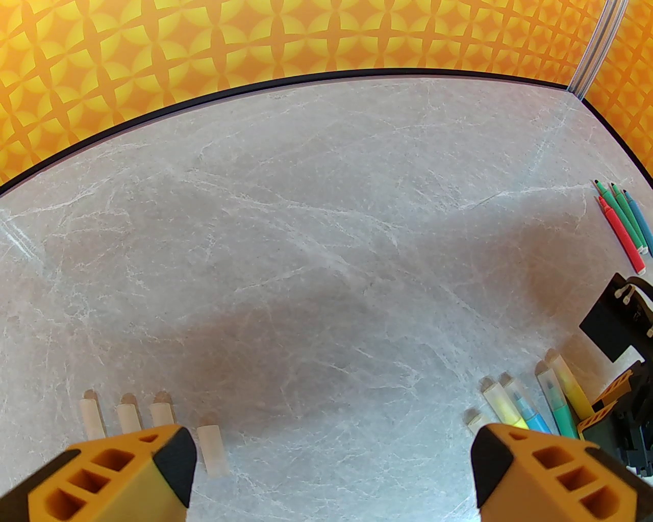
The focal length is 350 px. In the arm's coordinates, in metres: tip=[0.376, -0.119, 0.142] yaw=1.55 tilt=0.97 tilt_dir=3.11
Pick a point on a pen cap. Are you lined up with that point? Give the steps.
Pen cap: pixel (547, 379)
Where the gripper would land if it went straight down: (304, 440)
Offset right in the picture ≈ 0.197 m
Offset up in the picture ≈ 0.025 m
Picture right, in the arm's axes = (cos(yaw), sin(yaw)) = (cos(1.55), sin(1.55)) = (0.021, 1.000)
Picture up, in the arm's axes = (-sin(yaw), cos(yaw)) = (-1.000, 0.021)
Move = offset right × picture right + offset up × picture up = 0.197 × (0.021, 1.000) + 0.025 × (-1.000, 0.021) = (-0.021, 0.198) m
New position = tip + move = (0.376, -0.119) + (-0.021, 0.198) = (0.355, 0.079) m
Distance to move = √((-0.021)² + 0.198²) = 0.199 m
Lined up (within 0.02 m)? 0.199 ≥ 0.02, so no
